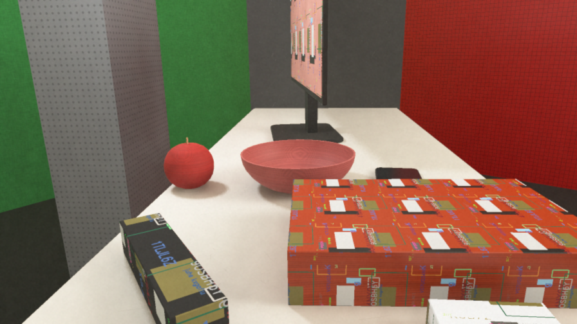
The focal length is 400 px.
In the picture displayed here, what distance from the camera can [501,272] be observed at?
337 millimetres

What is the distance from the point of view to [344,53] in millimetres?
1439

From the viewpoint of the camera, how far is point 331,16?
1.41 meters

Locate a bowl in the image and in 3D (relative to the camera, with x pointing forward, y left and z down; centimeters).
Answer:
[296, 159], at (72.8, -1.5, -0.5)

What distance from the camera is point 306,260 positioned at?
34.1 centimetres

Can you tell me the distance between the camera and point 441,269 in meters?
0.34

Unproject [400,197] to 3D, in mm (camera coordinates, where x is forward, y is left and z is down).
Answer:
(457, -128, 40)

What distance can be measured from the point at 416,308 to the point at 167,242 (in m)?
0.24

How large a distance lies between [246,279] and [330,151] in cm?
36.1

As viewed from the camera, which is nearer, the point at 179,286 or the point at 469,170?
the point at 179,286

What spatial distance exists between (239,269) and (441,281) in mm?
196

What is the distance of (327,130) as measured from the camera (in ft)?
3.42

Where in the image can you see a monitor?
(309, 71)

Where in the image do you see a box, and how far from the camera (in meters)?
(170, 274), 0.334 meters

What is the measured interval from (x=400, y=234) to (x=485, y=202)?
0.442 feet

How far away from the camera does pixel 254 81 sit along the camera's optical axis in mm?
1490

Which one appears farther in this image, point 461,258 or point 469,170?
point 469,170

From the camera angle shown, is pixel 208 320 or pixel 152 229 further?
pixel 152 229

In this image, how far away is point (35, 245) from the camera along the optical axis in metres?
2.46

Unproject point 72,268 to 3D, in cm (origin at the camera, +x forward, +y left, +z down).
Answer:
(155.8, 84.2, 41.5)
